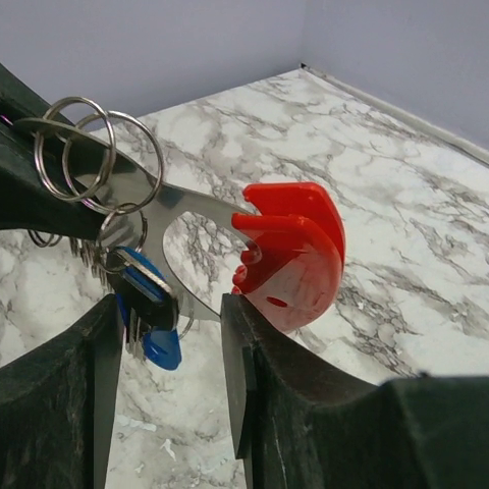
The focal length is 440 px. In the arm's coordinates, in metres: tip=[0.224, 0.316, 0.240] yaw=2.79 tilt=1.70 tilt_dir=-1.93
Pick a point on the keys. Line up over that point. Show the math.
Keys: at (144, 304)
Where the gripper would land: (173, 301)
Offset right in the picture ≈ -0.007 m
Offset up in the picture ≈ -0.013 m
Picture right, in the arm's axes = (cos(yaw), sin(yaw)) = (cos(2.79), sin(2.79)) = (-0.939, 0.344)
Picture up, in the arm's axes = (-sin(yaw), cos(yaw)) = (-0.344, -0.939)
Move = offset right × picture right + offset up × picture up = -0.007 × (-0.939, 0.344) + (-0.013) × (-0.344, -0.939) = (0.011, 0.010) m
Target = tip + move = (0.224, 0.316) + (0.011, 0.010) = (0.235, 0.326) m
Distance to move = √(0.011² + 0.010²) = 0.015 m
Already lined up (within 0.02 m)? 0.015 < 0.02, so yes
